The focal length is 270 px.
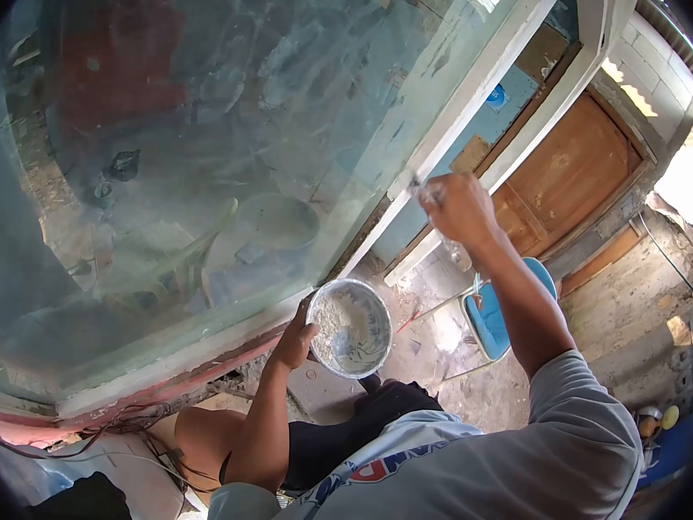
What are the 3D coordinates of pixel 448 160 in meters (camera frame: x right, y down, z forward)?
(0.427, -0.413, 1.000)

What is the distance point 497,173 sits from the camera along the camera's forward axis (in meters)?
0.952

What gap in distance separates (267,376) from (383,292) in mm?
1308

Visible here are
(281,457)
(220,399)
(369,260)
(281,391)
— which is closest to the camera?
(281,457)

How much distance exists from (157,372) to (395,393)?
60.3 cm

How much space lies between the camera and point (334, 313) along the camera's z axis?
56.6 centimetres

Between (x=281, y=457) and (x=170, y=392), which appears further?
(x=170, y=392)

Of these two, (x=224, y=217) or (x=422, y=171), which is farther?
(x=224, y=217)

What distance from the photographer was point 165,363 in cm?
42.2

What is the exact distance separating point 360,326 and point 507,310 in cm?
34.6

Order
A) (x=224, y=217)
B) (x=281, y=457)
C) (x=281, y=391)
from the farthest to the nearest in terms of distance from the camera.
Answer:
(x=224, y=217) > (x=281, y=391) > (x=281, y=457)

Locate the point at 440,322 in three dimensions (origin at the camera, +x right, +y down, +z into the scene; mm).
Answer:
(647, 428, 1714)

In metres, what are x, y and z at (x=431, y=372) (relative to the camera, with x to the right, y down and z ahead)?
(0.529, 0.698, 1.487)

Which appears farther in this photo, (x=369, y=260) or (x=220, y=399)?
(x=369, y=260)

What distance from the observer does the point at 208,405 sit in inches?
22.66

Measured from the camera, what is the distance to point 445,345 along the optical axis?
164.1cm

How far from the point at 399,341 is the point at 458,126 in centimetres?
139.6

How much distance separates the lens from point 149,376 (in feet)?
1.316

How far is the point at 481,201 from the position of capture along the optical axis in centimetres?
31.2

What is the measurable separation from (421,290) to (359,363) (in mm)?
1345

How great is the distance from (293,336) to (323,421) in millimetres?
418

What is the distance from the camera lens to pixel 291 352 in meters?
0.430

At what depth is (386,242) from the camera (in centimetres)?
154.9
